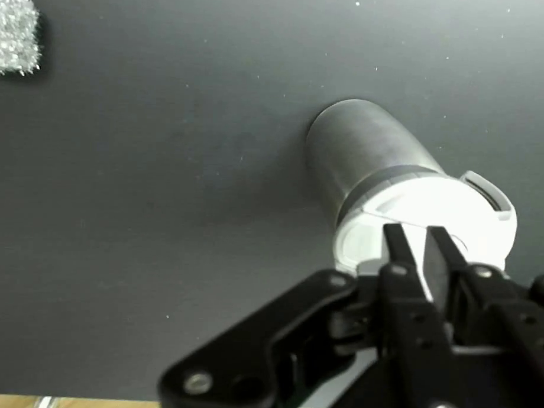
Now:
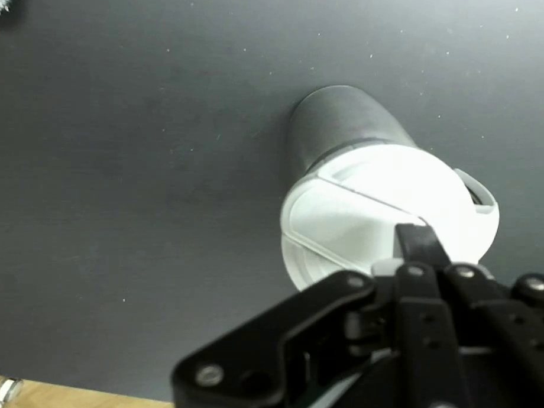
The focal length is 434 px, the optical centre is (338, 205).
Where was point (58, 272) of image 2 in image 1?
[104, 300]
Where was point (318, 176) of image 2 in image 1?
[364, 211]
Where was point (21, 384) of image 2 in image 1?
[58, 400]
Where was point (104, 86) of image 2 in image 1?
[131, 125]
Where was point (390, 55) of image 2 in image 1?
[394, 65]
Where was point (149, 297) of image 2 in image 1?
[190, 312]
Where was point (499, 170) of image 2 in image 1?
[505, 160]
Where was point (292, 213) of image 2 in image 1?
[344, 244]
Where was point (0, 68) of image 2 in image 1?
[33, 120]
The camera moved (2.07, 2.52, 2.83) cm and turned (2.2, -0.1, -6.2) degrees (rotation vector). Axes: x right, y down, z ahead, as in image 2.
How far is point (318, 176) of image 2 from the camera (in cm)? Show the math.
Same point in image 1: (364, 211)
Lens distortion: small
Corrected for the turn = (364, 211) rotated by (-2.2, 0.1, 6.2) degrees = (363, 230)
Disparity in y = 230 − 176 = 54 px
Pixels from centre = 230 − 205 = 25 px
Depth = (focal length × move down − pixels from centre × move ahead) / disparity = (434 × 2.52 − 25 × 2.83) / 54 = (1093.68 − 70.75) / 54 = 1022.93 / 54 = 18.9 cm
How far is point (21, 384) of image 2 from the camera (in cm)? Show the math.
Same point in image 1: (58, 400)
Lens distortion: small
Corrected for the turn = (58, 400) rotated by (-2.2, 0.1, 6.2) degrees = (34, 388)
Disparity in x = 34 − 21 = 13 px
Pixels from centre = 34 − 338 = -304 px
Depth = (focal length × move right − pixels from centre × move ahead) / disparity = (434 × 2.07 − (-304) × 2.83) / 13 = (898.38 − (-860.32)) / 13 = 1758.7 / 13 = 135.3 cm
